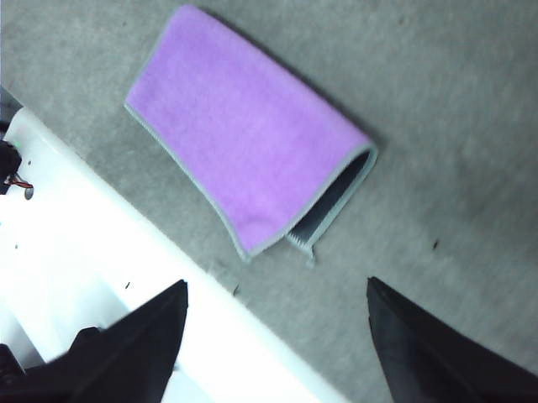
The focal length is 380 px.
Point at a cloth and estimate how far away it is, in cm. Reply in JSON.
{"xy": [264, 147], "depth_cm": 30.7}
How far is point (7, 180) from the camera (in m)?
0.470
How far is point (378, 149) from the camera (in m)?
0.275
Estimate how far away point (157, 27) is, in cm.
39.1
